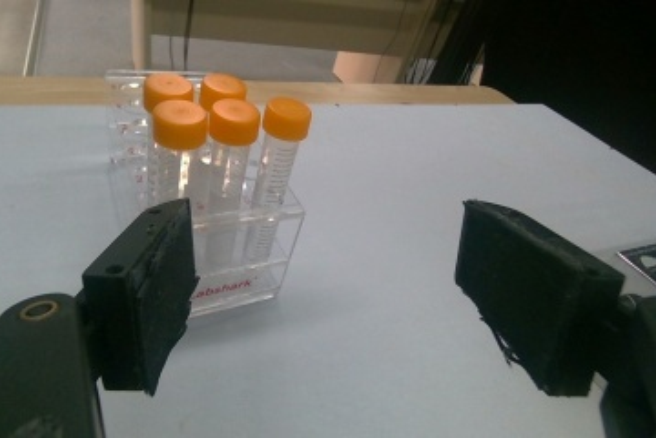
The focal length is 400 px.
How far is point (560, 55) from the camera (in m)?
1.171
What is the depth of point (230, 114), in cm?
15.9
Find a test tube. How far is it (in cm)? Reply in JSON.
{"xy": [287, 114], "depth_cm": 17.0}
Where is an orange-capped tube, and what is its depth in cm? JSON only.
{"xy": [223, 86], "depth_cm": 17.5}
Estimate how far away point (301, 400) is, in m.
0.203
